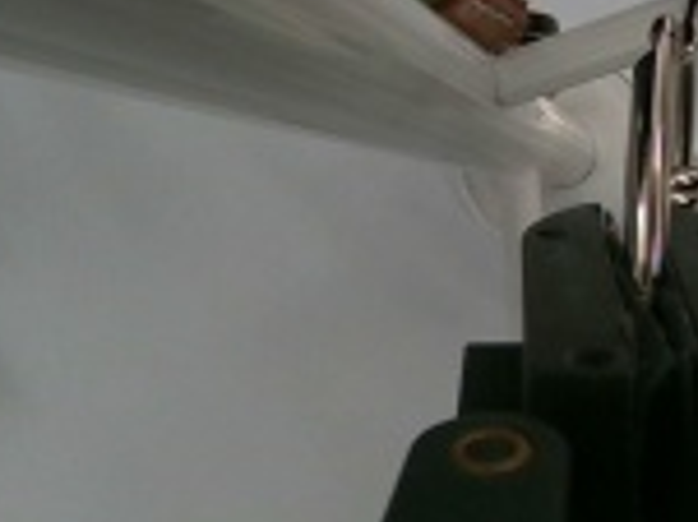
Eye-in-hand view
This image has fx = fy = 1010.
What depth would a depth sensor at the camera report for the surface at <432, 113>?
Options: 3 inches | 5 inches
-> 5 inches
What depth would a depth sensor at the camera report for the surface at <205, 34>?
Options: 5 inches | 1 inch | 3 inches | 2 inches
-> 3 inches
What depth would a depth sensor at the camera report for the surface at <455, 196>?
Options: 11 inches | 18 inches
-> 11 inches
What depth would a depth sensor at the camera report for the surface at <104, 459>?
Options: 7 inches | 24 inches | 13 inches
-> 13 inches
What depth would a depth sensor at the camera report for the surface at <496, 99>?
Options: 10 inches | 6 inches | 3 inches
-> 6 inches
